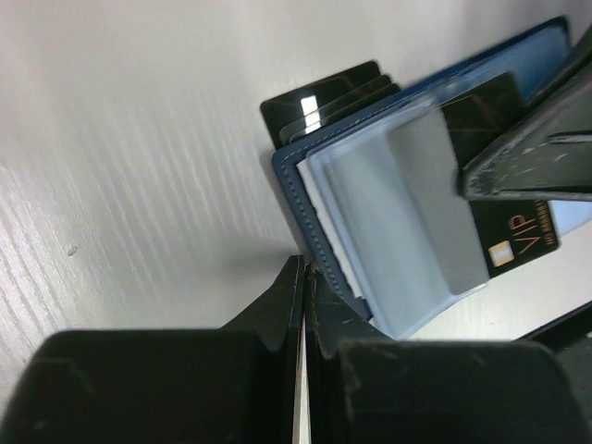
The depth of the point at (326, 54) is 0.14 metres.
The point at (318, 75) sits 0.14 metres from the camera.
From the viewpoint, the point at (478, 159) is farther than the point at (250, 307) by approximately 0.05 metres.
Between the point at (142, 17) and the point at (160, 421), the object deeper in the scene is the point at (142, 17).
Relative to the camera, the point at (446, 146) sits at a depth of 0.15 metres.
